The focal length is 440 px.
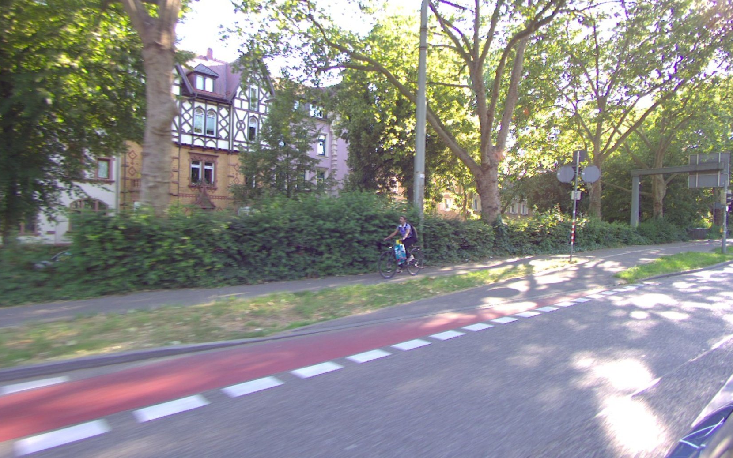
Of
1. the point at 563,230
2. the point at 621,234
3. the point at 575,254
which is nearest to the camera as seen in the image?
the point at 575,254

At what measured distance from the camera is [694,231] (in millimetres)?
37796

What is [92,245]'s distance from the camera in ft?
25.1

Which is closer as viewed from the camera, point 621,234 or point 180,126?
point 621,234

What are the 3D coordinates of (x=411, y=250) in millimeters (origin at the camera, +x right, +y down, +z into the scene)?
(1162, 538, 11583)

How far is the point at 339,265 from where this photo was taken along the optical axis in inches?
456

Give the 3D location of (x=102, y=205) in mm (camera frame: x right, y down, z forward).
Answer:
(-4937, -415, 7921)

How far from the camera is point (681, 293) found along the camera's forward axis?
990 cm

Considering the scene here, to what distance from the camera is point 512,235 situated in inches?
700

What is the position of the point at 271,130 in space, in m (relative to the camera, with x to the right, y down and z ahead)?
(-5.26, -5.23, 23.92)

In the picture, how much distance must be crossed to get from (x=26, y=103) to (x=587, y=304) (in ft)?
57.3

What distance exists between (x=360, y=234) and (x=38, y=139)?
527 inches

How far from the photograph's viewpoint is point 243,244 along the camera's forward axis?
31.4ft

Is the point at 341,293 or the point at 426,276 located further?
the point at 426,276

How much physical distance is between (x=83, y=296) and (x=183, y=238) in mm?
2079

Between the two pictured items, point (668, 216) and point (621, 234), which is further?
point (668, 216)

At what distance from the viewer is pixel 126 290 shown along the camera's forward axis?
7.90 meters

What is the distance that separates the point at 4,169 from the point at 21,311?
35.8 feet

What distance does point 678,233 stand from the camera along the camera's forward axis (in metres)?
32.5

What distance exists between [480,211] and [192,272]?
514 inches

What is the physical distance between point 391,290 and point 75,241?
6.08m

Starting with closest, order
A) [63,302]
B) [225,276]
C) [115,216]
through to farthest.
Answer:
[63,302]
[115,216]
[225,276]

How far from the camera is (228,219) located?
32.1ft
